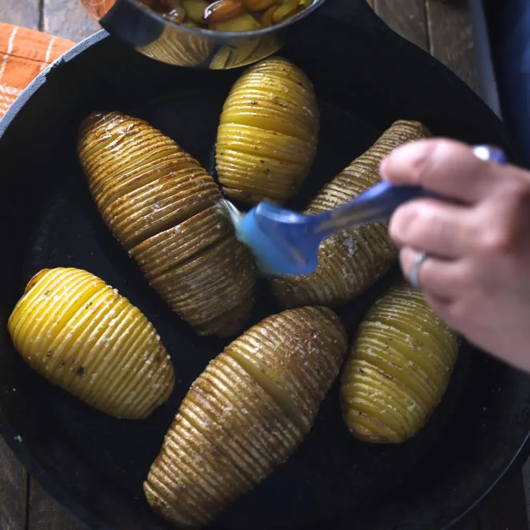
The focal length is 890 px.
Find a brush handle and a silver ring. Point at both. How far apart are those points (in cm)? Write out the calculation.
Brush handle: at (388, 199), depth ≈ 39.4 cm
Silver ring: at (417, 268), depth ≈ 38.1 cm
Difference across the image ≈ 3.2 cm
Depth difference = 39.4 - 38.1 = 1.3 cm
Total distance = √(difference across the image² + depth difference²) = √(3.2² + 1.3²) = 3.5 cm
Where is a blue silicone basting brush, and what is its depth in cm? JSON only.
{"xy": [306, 233], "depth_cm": 45.2}
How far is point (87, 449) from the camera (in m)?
0.559
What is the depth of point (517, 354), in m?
0.373
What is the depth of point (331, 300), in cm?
57.3
